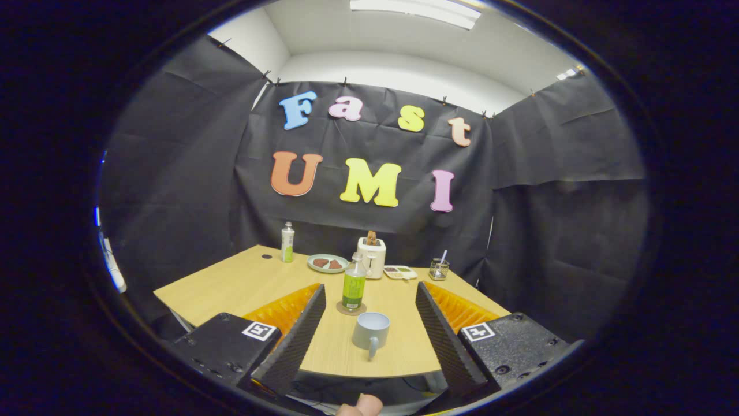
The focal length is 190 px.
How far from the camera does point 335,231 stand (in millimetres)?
1036

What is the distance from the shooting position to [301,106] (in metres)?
1.004

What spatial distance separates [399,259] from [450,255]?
0.348 m

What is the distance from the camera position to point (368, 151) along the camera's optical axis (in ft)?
3.523

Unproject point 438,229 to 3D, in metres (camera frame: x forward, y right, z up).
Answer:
(1.111, 0.397, -0.129)

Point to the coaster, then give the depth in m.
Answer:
(351, 309), 0.474 m

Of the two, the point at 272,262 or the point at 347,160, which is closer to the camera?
the point at 272,262

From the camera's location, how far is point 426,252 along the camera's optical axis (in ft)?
3.613

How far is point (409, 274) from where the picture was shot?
826 millimetres

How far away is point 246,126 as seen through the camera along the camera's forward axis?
0.874 meters

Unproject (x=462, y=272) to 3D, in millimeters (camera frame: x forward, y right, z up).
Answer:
(1126, 607, -484)

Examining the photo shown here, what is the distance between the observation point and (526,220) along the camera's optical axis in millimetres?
814

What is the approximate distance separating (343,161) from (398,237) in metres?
0.609

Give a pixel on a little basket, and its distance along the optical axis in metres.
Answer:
[439, 270], 0.813 metres

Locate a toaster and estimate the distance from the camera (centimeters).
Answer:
[372,257], 75.2 centimeters

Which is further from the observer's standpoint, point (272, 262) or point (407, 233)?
point (407, 233)

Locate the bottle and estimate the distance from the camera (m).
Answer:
(354, 284), 0.479 m

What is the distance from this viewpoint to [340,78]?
1044mm

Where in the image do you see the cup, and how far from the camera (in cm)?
(369, 332), 29.0 cm

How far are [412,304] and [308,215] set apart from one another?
772mm

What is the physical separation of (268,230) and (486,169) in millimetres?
1531

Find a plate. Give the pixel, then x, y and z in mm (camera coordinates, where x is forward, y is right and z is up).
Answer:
[327,263], at (867, -233, -292)
